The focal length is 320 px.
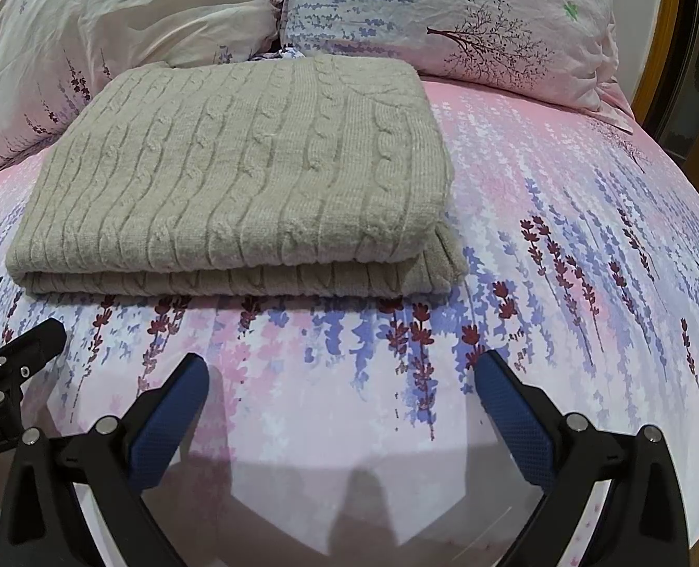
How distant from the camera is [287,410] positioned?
10.5 centimetres

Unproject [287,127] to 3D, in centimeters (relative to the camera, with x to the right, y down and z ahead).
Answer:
(-2.7, -6.9, 12.9)

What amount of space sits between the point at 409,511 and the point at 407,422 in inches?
1.28

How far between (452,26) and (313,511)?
0.36m

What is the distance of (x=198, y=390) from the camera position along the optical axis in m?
0.10

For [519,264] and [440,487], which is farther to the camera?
[519,264]

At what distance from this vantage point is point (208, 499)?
0.08 meters

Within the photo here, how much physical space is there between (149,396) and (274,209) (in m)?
0.07

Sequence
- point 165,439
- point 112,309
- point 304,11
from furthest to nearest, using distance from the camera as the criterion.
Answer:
point 304,11 > point 112,309 > point 165,439

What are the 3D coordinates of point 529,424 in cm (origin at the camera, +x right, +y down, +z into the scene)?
(4.8, 3.8, 7.0)

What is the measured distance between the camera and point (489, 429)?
0.10 m

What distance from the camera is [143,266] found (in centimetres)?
10.5

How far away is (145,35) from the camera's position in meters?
0.20

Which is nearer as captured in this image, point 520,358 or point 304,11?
point 520,358

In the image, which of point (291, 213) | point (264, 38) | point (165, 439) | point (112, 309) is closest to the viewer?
point (165, 439)

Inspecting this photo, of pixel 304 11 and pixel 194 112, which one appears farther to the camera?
pixel 304 11

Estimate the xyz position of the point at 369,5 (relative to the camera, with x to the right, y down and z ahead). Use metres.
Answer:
(0.021, -0.258, 0.216)

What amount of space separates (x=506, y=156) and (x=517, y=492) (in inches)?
8.09

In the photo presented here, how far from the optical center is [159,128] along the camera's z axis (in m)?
0.13

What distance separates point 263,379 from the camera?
0.363 ft

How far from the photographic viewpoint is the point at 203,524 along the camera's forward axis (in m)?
0.08

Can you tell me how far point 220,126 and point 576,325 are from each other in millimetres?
192

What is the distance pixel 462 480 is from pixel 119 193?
17.8cm
